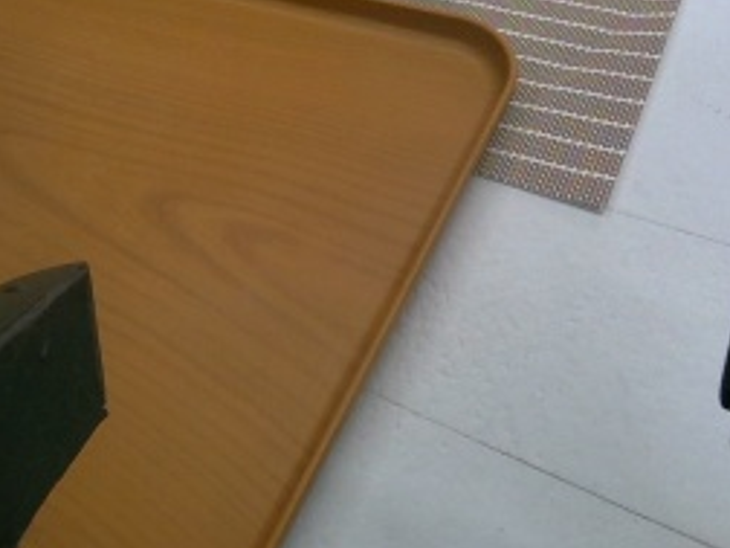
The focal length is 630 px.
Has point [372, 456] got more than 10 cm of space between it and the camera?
Yes.
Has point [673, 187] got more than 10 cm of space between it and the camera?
Yes.
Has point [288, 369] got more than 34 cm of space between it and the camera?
No.
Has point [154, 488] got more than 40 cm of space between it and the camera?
No.
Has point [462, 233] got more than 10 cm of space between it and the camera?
Yes.
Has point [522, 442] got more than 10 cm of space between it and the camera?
Yes.
